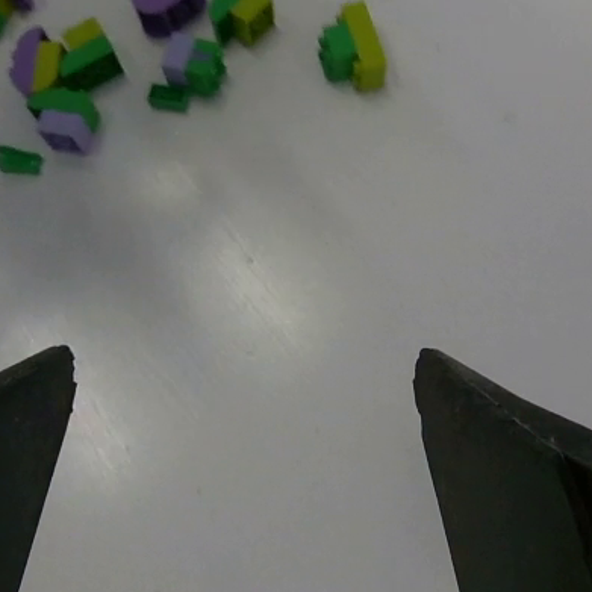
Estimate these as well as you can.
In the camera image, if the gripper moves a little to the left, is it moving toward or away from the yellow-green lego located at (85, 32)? toward
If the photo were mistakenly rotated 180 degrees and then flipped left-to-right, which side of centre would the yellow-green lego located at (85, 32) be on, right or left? left
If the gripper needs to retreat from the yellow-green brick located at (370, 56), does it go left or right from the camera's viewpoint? left
